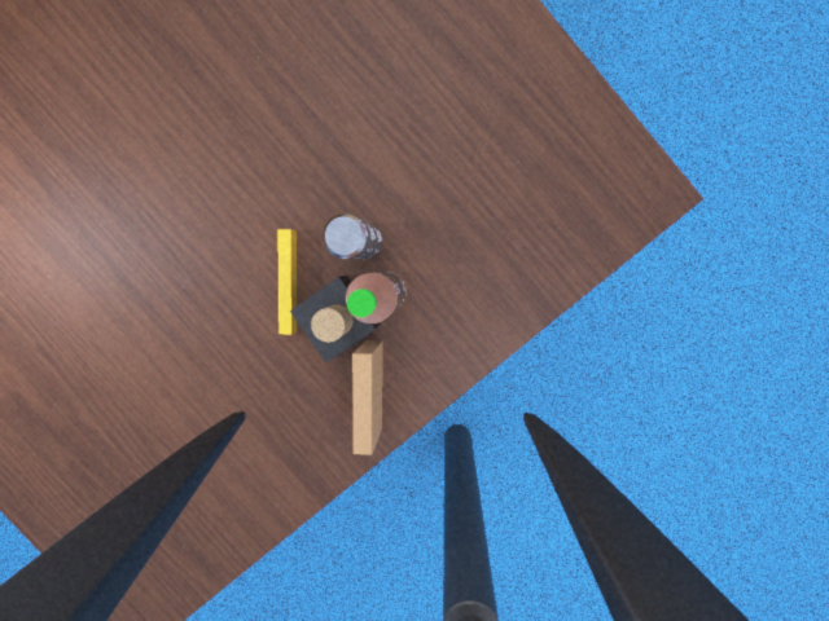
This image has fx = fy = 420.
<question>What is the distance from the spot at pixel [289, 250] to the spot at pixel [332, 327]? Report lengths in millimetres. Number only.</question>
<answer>153</answer>
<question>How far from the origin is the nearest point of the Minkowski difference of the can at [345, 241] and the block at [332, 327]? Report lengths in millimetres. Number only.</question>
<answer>32</answer>
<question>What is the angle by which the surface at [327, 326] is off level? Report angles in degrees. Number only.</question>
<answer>0</answer>
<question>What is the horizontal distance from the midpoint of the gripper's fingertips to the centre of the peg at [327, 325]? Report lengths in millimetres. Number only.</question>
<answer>133</answer>
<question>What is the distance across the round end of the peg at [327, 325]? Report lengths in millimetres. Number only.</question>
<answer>44</answer>
